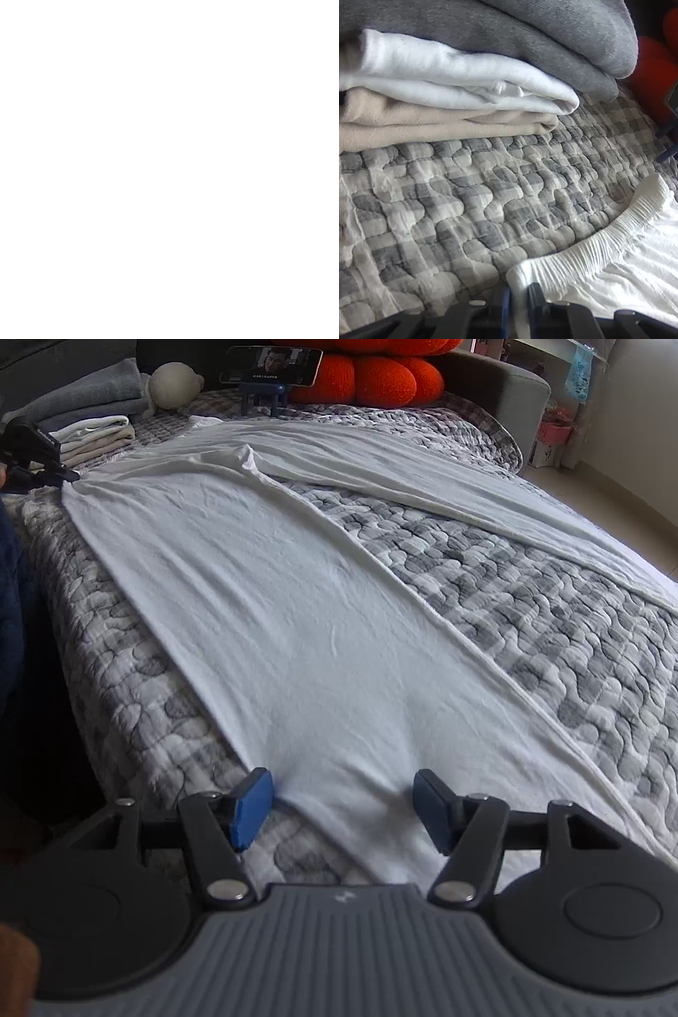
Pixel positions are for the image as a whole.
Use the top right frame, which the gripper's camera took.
Measured point to point, the ribbed elastic waistband seen at <604, 243> and the spot at pixel <480, 280> are 10 centimeters apart.
Measured point to point, the spot at pixel <659, 16> and the spot at pixel <386, 222> are 66 centimeters apart.
Measured point to point, the spot at pixel <550, 291> and the spot at pixel <635, 307> are 7 centimeters apart.
